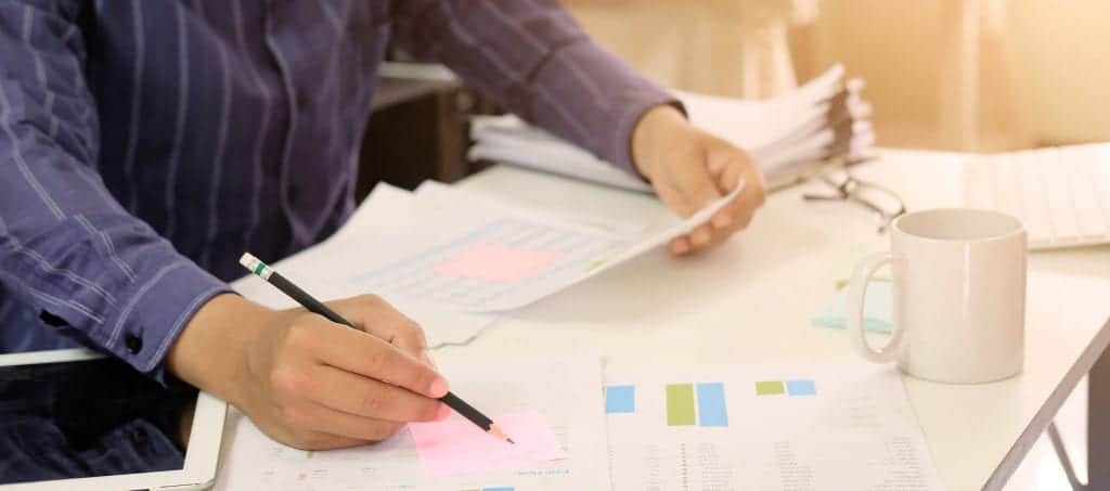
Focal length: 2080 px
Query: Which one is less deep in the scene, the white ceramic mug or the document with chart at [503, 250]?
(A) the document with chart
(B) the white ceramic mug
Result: B
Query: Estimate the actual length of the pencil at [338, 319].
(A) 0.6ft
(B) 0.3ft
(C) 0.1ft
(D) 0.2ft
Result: A
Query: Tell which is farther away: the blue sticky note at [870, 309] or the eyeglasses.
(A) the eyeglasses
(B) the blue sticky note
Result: A
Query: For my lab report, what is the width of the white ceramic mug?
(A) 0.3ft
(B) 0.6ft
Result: A
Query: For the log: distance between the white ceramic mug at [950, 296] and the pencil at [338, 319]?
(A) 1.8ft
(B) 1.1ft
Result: B
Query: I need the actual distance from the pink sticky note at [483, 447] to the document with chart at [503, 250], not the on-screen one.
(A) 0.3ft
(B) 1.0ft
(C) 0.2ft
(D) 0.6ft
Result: B
